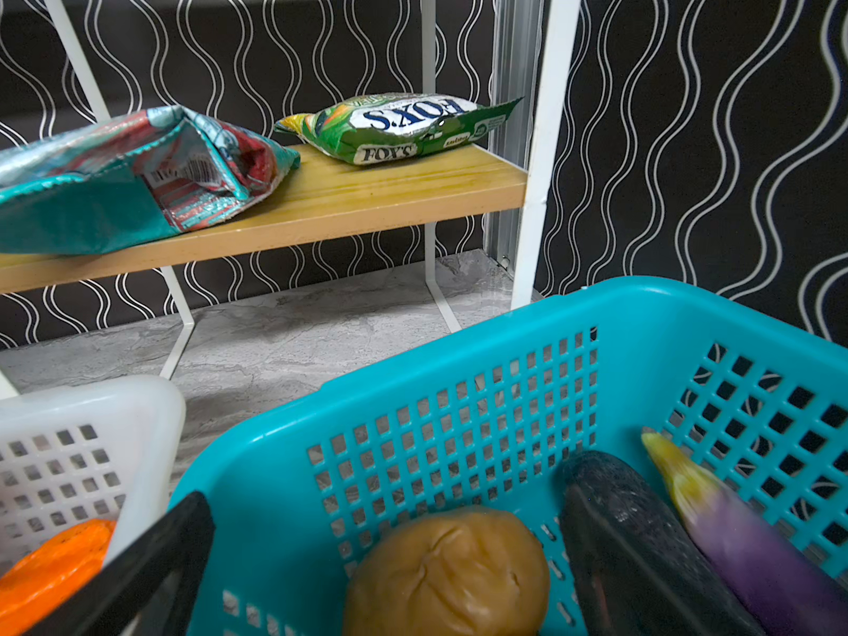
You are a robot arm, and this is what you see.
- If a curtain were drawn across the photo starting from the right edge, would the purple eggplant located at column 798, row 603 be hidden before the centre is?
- yes
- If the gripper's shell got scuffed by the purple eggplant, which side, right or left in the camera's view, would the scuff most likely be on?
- right
